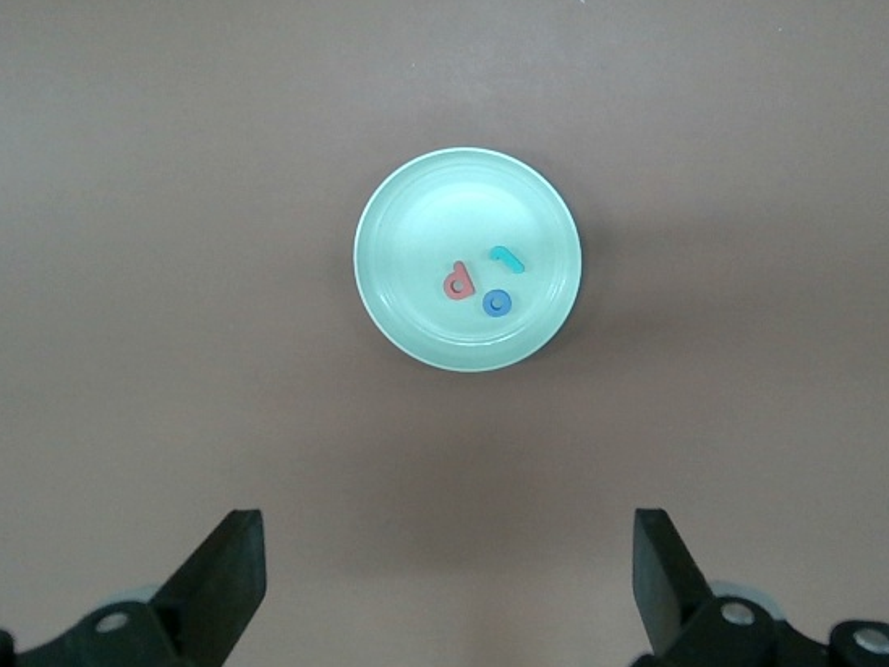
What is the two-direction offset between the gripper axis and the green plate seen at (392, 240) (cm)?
7.7 cm left; 6.9 cm up
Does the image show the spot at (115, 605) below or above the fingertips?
below
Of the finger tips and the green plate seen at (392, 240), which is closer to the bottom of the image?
the finger tips
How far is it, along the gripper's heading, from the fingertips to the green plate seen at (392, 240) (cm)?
40.0 cm
